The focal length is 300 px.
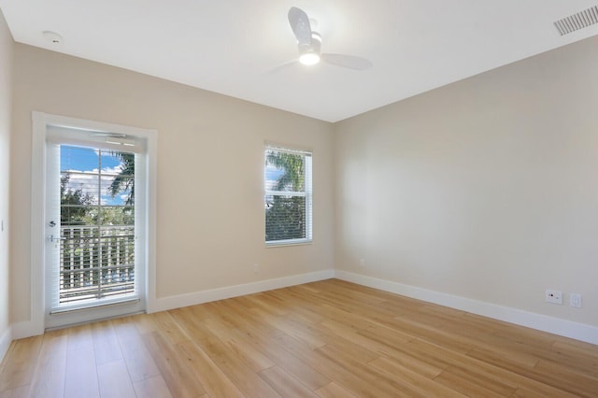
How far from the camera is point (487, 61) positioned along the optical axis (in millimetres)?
2982

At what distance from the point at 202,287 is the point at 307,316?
4.51 ft

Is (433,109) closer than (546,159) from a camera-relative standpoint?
No

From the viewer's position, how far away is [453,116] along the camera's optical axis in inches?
138

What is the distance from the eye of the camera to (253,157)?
4.18 m

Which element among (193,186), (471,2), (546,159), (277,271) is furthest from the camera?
(277,271)

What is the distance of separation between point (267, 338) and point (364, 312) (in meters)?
1.22

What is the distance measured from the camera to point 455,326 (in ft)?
9.62

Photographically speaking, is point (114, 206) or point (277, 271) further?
point (277, 271)

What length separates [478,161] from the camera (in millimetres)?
3293

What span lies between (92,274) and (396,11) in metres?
3.71

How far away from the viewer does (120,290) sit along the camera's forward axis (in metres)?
3.24

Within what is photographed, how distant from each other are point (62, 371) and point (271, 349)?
1.51 meters

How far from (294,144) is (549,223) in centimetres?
323

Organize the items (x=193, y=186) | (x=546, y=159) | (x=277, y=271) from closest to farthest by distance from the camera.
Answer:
(x=546, y=159), (x=193, y=186), (x=277, y=271)

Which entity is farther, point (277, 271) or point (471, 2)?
point (277, 271)

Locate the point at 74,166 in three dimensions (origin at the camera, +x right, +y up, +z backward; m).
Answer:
(-2.27, 0.33, -3.01)

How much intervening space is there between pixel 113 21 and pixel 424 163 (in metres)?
3.53

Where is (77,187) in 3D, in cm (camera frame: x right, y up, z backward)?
(-225, 12, -302)

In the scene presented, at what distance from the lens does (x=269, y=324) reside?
301cm

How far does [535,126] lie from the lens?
2891mm

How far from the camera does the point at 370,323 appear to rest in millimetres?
3020

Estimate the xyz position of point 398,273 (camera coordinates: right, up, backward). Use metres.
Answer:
(1.36, -1.02, -4.08)
